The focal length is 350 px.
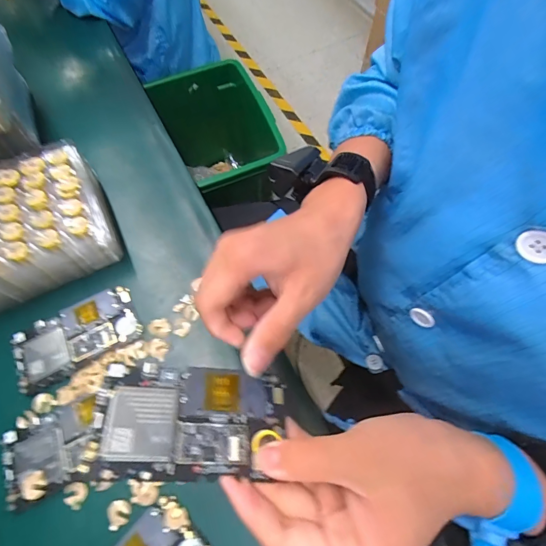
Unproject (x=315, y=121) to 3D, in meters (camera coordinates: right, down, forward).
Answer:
(0.178, -0.652, 1.458)

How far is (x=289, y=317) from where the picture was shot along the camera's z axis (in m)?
0.25

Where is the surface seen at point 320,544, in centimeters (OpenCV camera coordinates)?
(2.4, 14.3, 20.4)

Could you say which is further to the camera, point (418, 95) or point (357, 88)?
point (357, 88)

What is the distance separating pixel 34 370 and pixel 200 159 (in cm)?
72.9

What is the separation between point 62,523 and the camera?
0.31m

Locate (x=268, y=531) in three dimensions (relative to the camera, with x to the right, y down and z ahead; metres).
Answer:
(-0.004, 0.141, 0.208)

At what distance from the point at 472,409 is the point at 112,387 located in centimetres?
28.7

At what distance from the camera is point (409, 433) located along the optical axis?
0.742 feet

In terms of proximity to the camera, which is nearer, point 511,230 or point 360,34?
point 511,230

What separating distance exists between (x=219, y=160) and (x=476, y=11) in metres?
0.83

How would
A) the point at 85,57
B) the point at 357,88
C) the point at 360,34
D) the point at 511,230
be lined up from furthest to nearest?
the point at 360,34 → the point at 85,57 → the point at 357,88 → the point at 511,230

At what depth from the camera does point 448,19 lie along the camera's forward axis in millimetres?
231

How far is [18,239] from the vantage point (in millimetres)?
335

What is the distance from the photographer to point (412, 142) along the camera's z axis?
30.2 centimetres

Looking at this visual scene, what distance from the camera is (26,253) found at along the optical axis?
0.33 meters

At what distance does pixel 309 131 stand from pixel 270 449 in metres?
1.41

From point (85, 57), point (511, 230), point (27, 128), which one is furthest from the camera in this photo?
point (85, 57)

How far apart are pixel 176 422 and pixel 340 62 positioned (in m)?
1.79

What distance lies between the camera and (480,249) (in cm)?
23.8

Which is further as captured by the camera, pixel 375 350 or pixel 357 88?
pixel 375 350

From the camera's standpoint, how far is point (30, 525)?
0.31 metres

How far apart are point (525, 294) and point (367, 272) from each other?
0.599 feet
